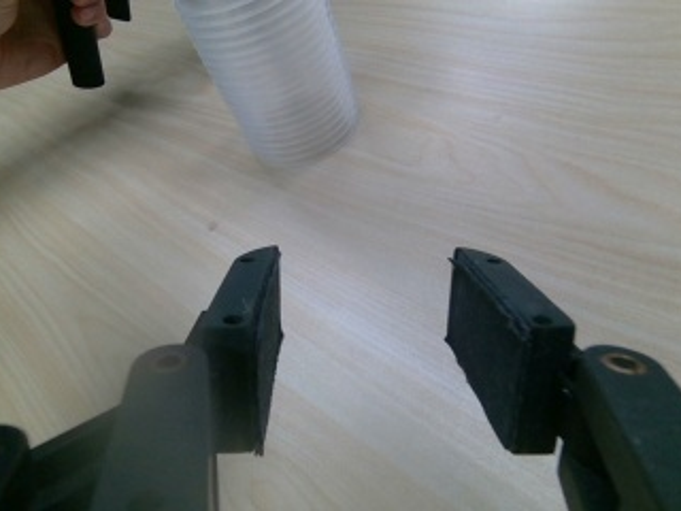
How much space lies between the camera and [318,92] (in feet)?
0.778

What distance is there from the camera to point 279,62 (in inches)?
8.64

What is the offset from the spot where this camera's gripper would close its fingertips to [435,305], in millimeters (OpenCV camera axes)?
(33, 14, 74)

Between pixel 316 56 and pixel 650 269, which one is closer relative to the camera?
pixel 650 269

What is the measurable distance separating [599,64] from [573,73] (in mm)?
13

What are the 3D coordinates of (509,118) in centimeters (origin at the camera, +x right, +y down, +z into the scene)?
(8.6, -7.0, 23.9)

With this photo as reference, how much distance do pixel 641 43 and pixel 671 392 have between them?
0.825 feet

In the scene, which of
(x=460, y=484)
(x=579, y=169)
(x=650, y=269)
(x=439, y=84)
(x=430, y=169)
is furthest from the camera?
(x=439, y=84)

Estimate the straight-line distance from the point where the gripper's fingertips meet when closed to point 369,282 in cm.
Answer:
9.0

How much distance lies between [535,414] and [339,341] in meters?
0.118

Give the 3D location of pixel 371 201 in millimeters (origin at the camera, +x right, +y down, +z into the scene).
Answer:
(15, -27, 231)

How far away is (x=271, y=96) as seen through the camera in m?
0.231

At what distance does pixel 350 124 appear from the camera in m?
0.263

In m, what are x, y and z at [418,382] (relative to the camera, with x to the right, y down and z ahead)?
(0.028, 0.046, 0.170)

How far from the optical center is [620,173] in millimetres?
201

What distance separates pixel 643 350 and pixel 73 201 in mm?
326

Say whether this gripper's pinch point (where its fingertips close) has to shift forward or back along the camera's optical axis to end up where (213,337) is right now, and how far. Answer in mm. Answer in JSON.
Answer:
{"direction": "back", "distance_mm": 41}

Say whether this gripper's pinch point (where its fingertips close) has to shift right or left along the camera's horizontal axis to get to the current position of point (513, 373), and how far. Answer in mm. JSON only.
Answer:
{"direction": "right", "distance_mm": 23}

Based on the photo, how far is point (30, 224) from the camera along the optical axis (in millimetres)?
303

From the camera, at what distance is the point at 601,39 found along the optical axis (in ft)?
0.843

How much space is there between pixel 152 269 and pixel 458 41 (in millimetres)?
231

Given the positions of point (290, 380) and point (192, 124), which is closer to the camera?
point (290, 380)

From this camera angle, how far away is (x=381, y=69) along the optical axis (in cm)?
29.7

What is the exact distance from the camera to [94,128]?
360 millimetres

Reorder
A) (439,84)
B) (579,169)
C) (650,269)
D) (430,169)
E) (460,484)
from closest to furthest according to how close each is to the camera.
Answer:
(460,484) < (650,269) < (579,169) < (430,169) < (439,84)

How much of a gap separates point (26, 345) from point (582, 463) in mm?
261

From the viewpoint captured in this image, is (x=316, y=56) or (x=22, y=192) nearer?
(x=316, y=56)
